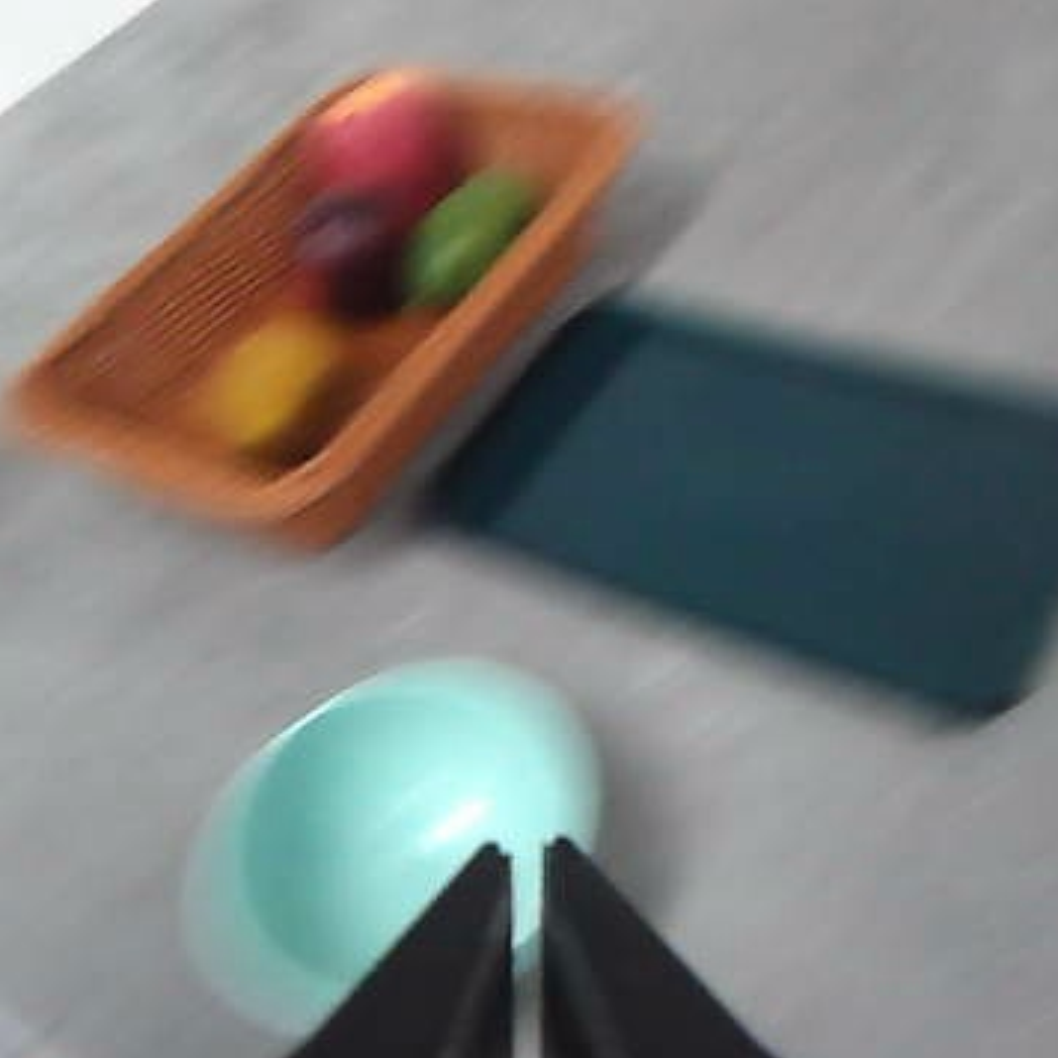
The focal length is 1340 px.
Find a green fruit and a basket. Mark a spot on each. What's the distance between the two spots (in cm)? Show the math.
Green fruit: at (479, 218), depth ≈ 63.1 cm
Basket: at (111, 396), depth ≈ 64.5 cm
Gap in the image plane ≈ 19.6 cm
Depth gap = 64.5 - 63.1 = 1.4 cm
Distance = sqrt(gap in the image plane^2 + depth gap^2) = sqrt(19.6^2 + 1.4^2) = 19.6 cm
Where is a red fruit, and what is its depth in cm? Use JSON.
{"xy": [381, 144], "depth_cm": 66.8}
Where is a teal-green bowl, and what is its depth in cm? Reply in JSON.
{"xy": [367, 803], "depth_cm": 48.5}
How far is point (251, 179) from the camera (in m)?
0.69
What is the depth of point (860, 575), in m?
0.52
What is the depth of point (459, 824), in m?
0.48
